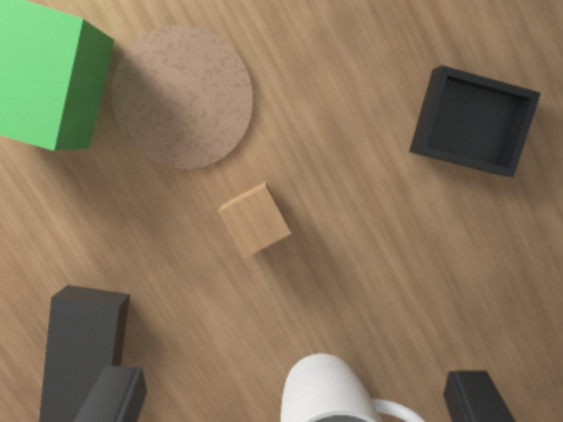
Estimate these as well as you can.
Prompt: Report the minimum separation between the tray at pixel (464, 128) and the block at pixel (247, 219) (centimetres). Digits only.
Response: 11

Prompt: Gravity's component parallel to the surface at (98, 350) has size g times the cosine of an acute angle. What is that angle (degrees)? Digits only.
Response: 90

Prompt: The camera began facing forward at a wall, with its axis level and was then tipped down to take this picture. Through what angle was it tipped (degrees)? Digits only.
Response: 81

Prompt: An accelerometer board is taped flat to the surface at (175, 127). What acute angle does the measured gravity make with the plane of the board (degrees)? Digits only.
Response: 90

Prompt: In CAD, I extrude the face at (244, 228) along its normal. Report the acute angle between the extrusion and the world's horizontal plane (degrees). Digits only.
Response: 90

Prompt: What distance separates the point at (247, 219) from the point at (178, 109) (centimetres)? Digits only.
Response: 10

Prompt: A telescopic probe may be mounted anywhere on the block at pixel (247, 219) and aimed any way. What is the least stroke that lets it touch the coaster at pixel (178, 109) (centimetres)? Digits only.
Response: 3

